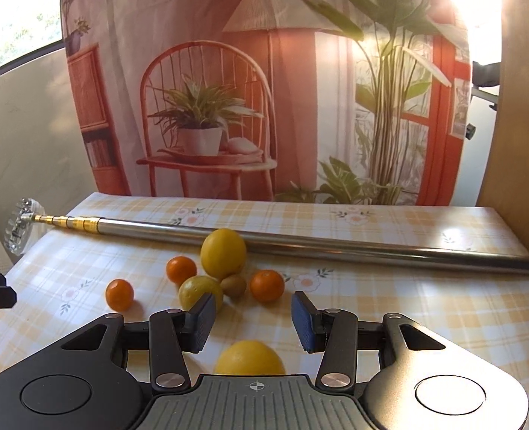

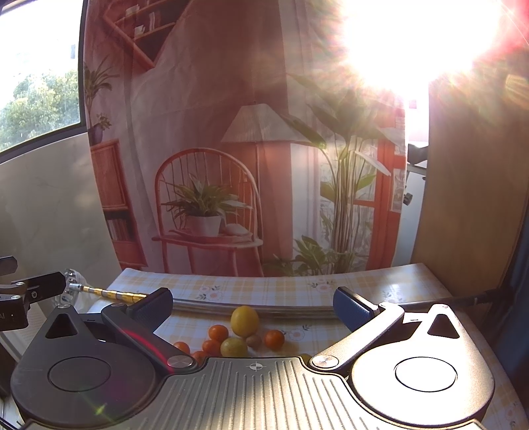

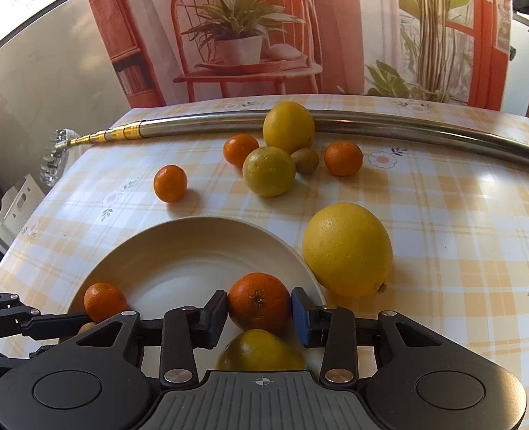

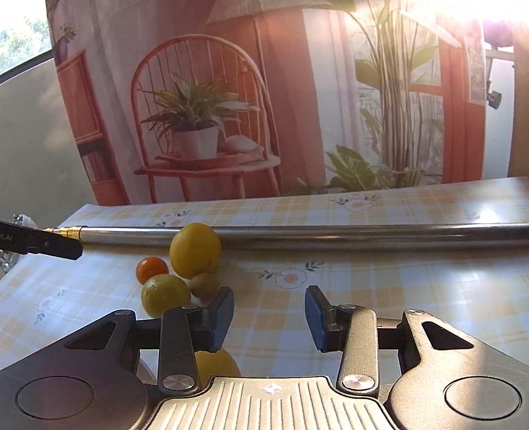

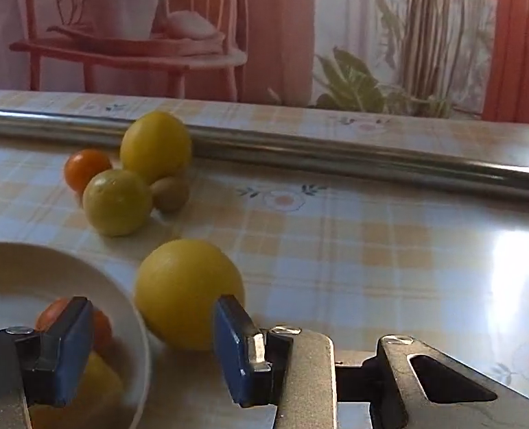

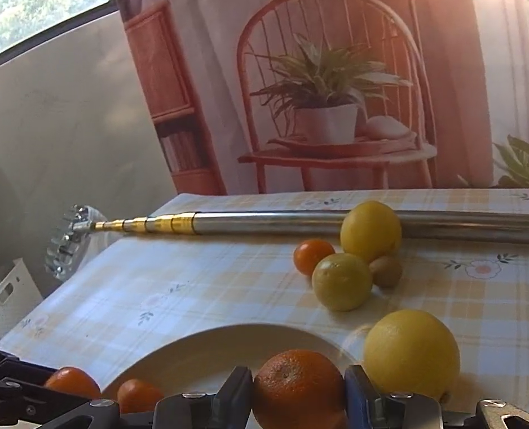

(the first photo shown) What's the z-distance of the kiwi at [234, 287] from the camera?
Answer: 30.2 centimetres
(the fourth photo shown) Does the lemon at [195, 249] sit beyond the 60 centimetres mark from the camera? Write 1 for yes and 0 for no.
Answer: 0
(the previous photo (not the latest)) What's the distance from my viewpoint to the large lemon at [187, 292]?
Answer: 24.0 centimetres
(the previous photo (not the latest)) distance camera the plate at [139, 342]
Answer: 23.6 centimetres
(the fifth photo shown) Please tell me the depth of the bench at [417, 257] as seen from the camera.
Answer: 33.8 centimetres
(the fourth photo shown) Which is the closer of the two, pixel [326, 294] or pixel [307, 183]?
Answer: pixel [326, 294]
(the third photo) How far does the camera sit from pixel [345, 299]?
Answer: 17.3 centimetres
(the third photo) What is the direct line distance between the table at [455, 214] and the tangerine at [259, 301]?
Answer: 19.5 centimetres
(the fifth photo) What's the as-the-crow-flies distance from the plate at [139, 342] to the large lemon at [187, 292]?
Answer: 3.4 centimetres
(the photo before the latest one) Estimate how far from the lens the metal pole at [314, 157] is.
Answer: 40.9 centimetres
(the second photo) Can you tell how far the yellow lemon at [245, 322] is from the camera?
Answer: 43.7 centimetres
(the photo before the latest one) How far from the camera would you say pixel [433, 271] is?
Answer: 32.6 centimetres
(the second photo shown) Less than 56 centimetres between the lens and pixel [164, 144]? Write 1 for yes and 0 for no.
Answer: 0
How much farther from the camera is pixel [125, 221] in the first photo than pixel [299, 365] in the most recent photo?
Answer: 28.7 centimetres
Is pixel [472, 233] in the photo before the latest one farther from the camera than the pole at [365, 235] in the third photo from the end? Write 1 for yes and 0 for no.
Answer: 1
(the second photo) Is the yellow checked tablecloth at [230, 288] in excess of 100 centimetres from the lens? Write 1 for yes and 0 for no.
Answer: 0
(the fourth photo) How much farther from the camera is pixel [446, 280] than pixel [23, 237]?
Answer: 7.1 centimetres
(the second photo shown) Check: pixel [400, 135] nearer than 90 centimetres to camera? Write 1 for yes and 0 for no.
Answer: 1
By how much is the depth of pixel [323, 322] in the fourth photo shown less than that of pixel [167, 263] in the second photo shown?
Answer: 94.4 centimetres
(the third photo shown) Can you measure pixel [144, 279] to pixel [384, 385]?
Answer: 20.0 centimetres
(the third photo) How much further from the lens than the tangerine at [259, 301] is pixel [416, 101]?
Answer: 24.7 centimetres
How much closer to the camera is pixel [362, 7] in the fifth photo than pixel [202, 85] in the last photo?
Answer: 26.0 centimetres
